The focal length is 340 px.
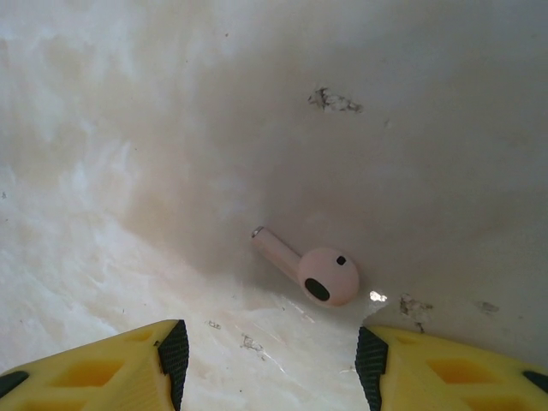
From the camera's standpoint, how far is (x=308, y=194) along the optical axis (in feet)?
0.291

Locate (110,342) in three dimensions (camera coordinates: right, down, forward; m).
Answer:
(-0.037, 0.030, 0.076)

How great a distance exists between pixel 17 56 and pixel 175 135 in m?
0.090

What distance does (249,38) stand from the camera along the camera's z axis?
0.086m

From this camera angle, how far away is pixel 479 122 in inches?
2.62

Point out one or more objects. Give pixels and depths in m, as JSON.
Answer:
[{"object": "loose bud", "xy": [324, 276], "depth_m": 0.090}, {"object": "desk", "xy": [128, 128], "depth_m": 0.116}]

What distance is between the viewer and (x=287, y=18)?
0.263ft

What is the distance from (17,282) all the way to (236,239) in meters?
0.163

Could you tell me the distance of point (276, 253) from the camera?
0.097 m

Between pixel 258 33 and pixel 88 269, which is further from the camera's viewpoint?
pixel 88 269

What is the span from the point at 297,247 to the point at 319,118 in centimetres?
3.5

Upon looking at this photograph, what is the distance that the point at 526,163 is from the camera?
2.54 inches

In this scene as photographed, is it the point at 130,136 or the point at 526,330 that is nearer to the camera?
the point at 526,330

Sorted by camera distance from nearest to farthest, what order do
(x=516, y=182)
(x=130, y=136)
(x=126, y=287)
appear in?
(x=516, y=182)
(x=130, y=136)
(x=126, y=287)

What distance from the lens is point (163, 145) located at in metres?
0.110

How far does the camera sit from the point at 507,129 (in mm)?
65

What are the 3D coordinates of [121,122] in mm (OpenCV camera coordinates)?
(-53, -30, 117)

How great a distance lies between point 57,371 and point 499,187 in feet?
0.310
